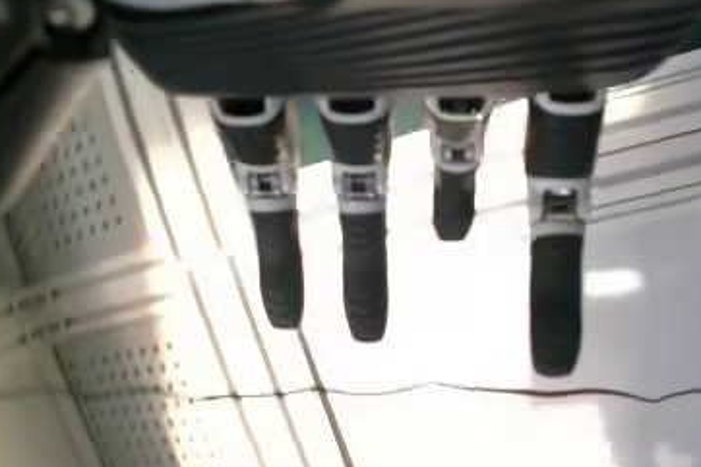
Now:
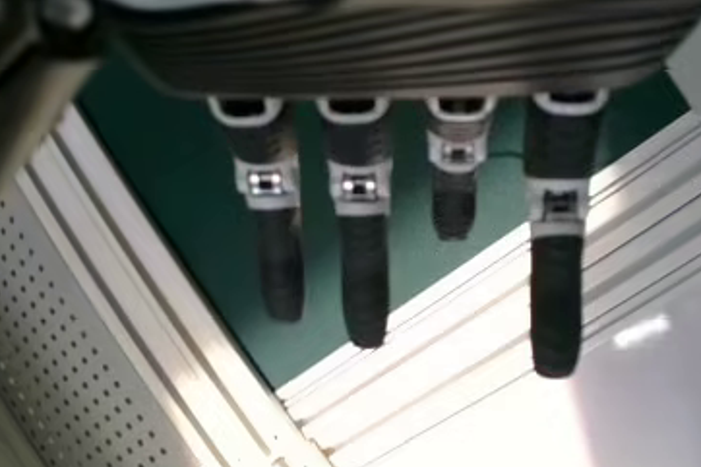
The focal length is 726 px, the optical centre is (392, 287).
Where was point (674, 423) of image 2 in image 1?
[624, 338]
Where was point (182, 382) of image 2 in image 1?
[157, 156]
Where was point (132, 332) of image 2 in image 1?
[122, 93]
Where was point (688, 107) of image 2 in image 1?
out of view
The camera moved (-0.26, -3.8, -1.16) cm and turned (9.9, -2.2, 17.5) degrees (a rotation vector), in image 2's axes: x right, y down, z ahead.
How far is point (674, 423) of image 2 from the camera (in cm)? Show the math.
Match in image 1: (624, 338)
Lens distortion: too large to triangulate
Depth by eye ≈ 61.0 cm
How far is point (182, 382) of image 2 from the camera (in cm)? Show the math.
Match in image 1: (157, 156)
Lens distortion: too large to triangulate
Depth by eye ≈ 77.5 cm
